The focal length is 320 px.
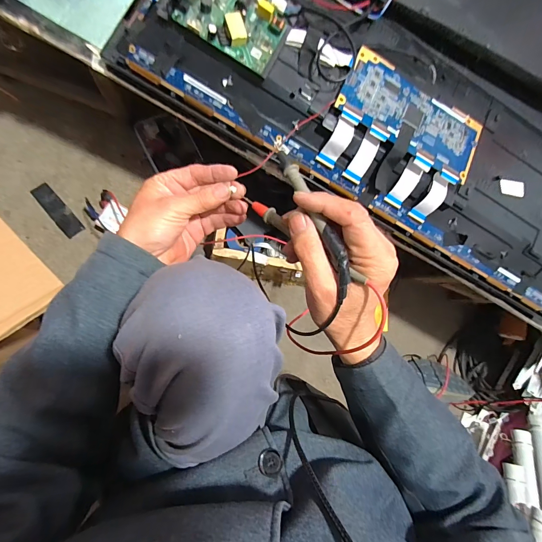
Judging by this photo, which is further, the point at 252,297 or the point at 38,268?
the point at 38,268

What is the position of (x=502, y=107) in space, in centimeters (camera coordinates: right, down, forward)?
(32.7, -23.2, 44.7)

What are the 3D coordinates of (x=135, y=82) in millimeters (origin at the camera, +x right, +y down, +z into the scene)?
(-165, -230, 388)

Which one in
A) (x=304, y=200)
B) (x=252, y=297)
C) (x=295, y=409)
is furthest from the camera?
(x=295, y=409)

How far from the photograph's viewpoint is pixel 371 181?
1.364ft

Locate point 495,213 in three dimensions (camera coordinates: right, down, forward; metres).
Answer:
(0.312, -0.079, 0.439)

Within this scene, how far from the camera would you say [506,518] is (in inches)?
10.77

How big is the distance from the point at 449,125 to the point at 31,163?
28.45 inches

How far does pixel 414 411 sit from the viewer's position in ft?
0.94

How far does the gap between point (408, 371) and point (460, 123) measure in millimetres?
339

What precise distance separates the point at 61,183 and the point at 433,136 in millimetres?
653

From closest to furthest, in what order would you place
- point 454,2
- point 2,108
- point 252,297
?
point 252,297, point 454,2, point 2,108

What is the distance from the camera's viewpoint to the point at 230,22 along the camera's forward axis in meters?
0.35

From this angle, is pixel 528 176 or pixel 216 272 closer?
pixel 216 272

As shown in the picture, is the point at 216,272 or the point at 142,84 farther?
the point at 142,84

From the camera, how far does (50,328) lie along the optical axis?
10.98 inches

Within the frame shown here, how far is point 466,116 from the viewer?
0.42 meters

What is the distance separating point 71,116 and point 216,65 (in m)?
0.40

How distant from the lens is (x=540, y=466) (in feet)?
2.06

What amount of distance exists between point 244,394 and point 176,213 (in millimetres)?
180

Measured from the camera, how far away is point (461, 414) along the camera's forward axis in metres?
0.80

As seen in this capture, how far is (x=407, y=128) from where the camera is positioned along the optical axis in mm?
401

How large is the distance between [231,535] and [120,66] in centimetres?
47.0
